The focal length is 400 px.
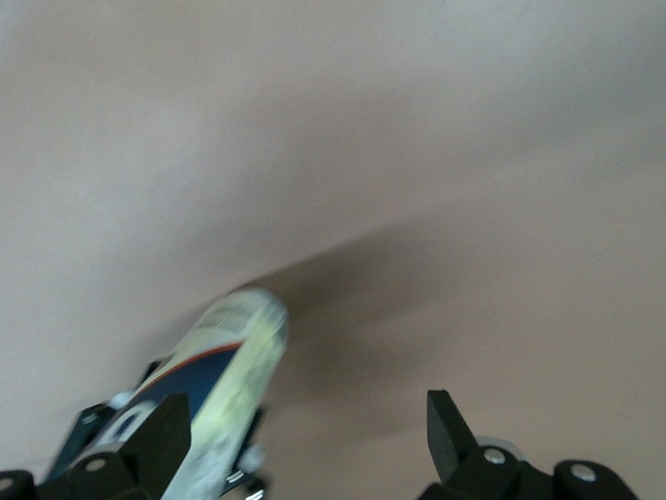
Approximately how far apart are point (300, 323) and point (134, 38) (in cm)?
26.4

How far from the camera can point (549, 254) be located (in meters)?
0.32

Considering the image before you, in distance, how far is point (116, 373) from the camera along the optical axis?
43.3cm

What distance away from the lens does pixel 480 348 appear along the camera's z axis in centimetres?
36.3

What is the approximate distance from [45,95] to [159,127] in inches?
3.75

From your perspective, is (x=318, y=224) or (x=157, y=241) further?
(x=157, y=241)

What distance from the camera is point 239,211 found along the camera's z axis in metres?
0.34

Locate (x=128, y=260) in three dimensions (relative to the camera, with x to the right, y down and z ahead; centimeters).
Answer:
(-19.2, 0.9, 37.1)

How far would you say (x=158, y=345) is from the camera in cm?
40.8

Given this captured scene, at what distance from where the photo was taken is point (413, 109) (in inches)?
11.34

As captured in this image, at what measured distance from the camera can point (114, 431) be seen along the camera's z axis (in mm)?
229

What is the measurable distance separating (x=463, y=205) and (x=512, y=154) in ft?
0.16

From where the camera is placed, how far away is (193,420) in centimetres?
23.0

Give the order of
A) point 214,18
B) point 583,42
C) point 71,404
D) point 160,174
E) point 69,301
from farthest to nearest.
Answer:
point 71,404
point 69,301
point 160,174
point 214,18
point 583,42

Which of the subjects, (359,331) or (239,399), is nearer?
(239,399)

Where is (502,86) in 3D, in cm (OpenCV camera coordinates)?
(11.4, -11.3, 27.4)

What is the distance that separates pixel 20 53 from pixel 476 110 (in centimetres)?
34.6
